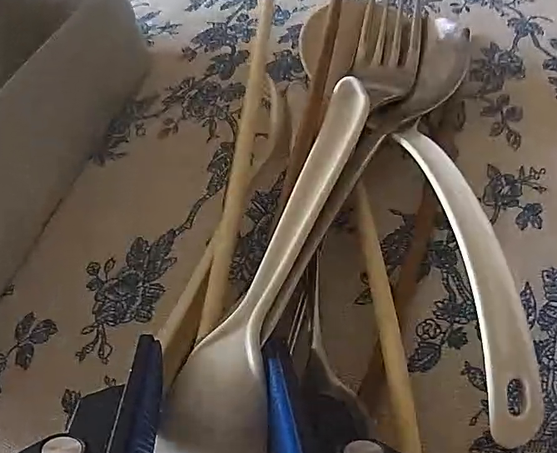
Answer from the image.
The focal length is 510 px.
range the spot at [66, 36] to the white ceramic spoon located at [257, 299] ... 0.127 metres
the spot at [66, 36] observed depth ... 0.174 metres
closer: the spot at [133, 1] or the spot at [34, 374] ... The spot at [34, 374]
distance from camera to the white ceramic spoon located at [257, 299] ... 0.127 metres
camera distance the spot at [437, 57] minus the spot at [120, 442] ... 0.102 metres
